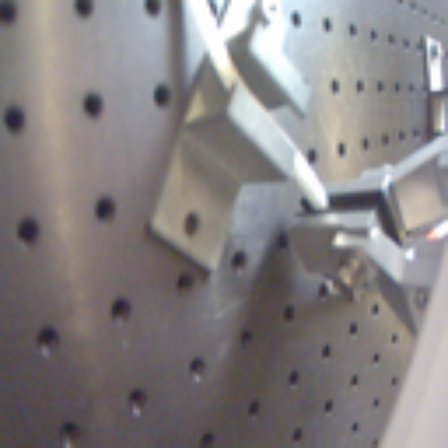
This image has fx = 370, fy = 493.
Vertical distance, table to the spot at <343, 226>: 39 mm
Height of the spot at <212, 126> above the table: 16 mm
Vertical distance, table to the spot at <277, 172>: 24 mm
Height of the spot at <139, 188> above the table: 0 mm
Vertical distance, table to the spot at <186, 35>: 0 mm
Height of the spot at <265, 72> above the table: 25 mm
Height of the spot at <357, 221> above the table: 43 mm
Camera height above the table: 104 mm
